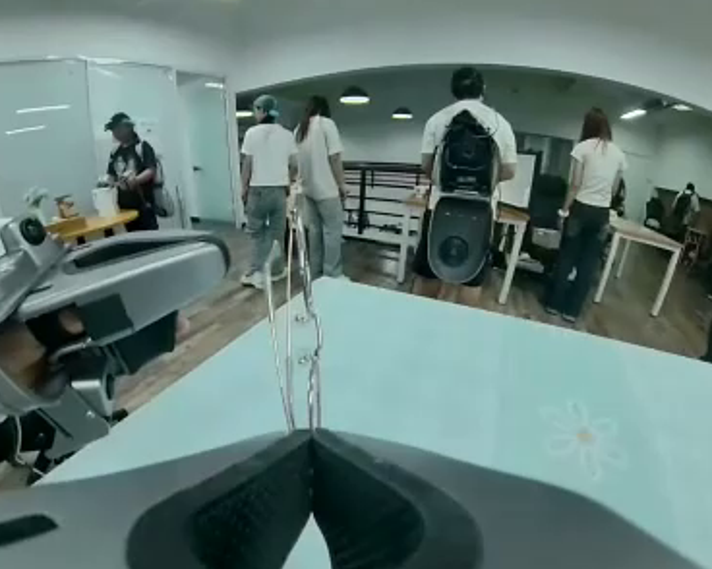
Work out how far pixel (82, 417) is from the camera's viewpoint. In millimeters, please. 117 millimeters
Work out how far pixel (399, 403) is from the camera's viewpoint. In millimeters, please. 414 millimeters
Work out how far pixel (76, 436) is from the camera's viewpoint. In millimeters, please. 117 millimeters
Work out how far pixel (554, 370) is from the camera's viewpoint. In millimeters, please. 491 millimeters
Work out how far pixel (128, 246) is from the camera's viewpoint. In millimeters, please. 151 millimeters
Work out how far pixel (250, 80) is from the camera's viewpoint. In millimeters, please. 3536 millimeters
